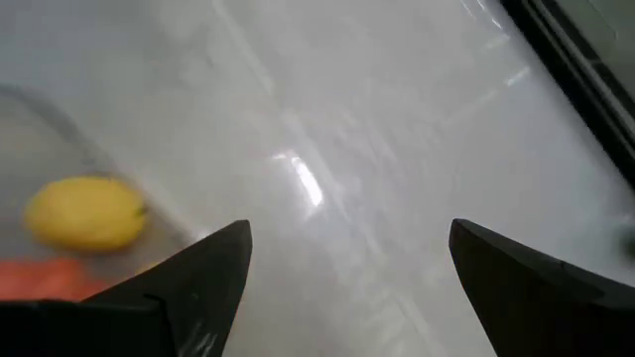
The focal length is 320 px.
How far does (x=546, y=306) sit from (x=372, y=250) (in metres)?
0.208

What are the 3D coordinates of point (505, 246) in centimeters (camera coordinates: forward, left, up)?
(8.2, -4.8, -1.7)

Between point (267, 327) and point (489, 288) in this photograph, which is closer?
point (489, 288)

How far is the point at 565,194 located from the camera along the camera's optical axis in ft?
1.012

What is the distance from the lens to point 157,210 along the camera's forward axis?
0.843 ft

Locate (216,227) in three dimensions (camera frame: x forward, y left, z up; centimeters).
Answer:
(26.0, 8.2, -3.9)

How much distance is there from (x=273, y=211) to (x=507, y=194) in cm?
21.9

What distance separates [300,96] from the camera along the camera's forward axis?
0.302 metres

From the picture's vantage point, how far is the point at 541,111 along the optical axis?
1.087 ft

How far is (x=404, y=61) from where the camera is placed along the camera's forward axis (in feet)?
1.072

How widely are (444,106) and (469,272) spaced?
0.259 metres

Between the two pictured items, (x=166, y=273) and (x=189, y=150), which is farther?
(x=189, y=150)

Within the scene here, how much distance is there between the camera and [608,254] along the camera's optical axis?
29.8 cm

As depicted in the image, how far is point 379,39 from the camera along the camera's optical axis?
33.0 centimetres

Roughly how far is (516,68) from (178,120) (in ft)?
1.142

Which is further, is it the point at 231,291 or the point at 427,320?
the point at 427,320

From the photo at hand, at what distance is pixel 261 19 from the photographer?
0.319 meters

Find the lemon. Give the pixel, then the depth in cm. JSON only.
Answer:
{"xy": [85, 210], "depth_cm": 20.0}
